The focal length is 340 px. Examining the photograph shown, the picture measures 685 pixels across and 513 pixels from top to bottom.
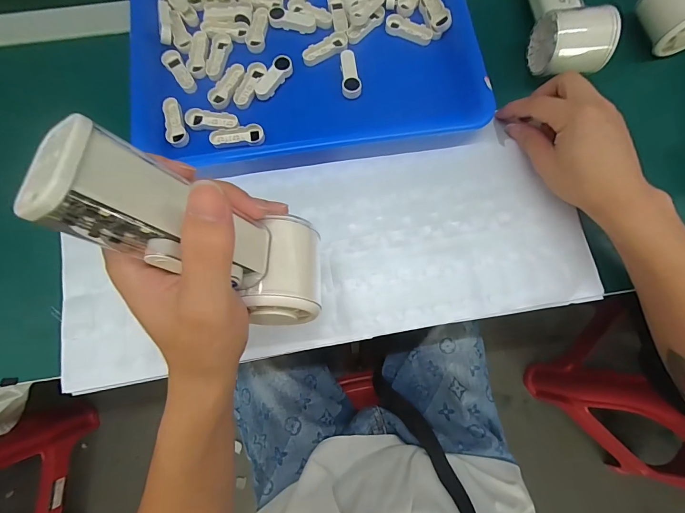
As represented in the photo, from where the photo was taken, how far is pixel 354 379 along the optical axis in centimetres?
65.8

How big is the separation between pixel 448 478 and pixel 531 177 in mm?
341

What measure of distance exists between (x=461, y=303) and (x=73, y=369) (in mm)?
347

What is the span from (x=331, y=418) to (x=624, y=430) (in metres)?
0.962

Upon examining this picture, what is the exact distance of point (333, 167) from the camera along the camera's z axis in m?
0.338

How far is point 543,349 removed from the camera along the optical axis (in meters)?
0.992

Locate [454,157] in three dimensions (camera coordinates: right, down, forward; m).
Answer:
(0.110, -0.098, 0.339)

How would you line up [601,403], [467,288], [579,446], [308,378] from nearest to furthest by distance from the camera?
[467,288] < [308,378] < [601,403] < [579,446]

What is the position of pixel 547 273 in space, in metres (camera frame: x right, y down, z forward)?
(0.188, 0.015, 0.315)

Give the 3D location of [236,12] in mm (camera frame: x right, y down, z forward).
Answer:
(-109, -250, 352)

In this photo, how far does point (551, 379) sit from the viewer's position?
90.5 cm

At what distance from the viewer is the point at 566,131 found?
0.920 feet

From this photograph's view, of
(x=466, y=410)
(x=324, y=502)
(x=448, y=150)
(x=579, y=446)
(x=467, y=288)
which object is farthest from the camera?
(x=579, y=446)

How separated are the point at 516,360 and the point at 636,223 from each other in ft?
2.870

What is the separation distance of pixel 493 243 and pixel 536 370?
807 millimetres

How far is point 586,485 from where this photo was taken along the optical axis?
962mm

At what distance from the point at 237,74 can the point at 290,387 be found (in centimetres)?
37.4

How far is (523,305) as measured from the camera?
1.019ft

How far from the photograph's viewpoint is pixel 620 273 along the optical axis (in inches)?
11.86

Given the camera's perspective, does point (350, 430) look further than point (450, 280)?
Yes

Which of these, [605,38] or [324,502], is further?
[324,502]

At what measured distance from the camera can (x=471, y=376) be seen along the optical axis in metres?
0.449

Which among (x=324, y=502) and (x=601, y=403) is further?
(x=601, y=403)
